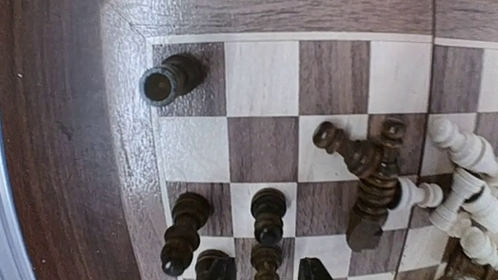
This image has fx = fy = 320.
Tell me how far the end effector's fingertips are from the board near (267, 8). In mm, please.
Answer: 96 millimeters.
